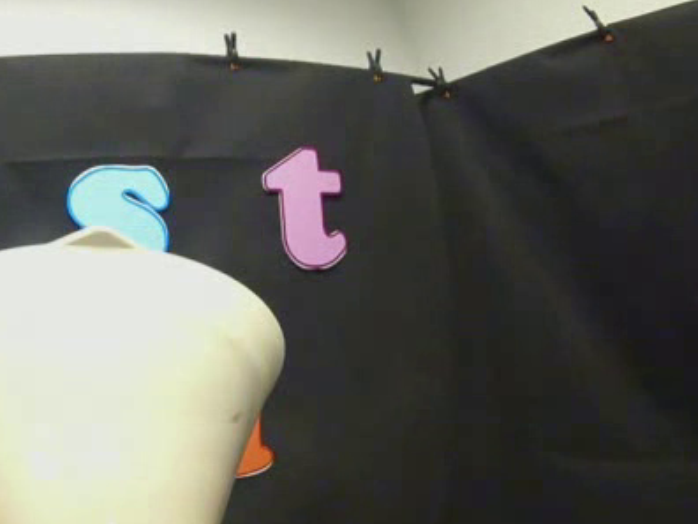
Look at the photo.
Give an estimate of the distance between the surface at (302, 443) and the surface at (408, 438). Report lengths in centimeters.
roughly 29.0 cm
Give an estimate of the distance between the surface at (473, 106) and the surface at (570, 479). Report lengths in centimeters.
roughly 104.1 cm
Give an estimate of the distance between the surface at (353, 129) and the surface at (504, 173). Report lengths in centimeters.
roughly 39.8 cm
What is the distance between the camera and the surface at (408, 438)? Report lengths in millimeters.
roughly 1302 mm
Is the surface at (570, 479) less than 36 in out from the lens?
nope
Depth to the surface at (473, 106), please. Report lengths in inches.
roughly 56.4 in
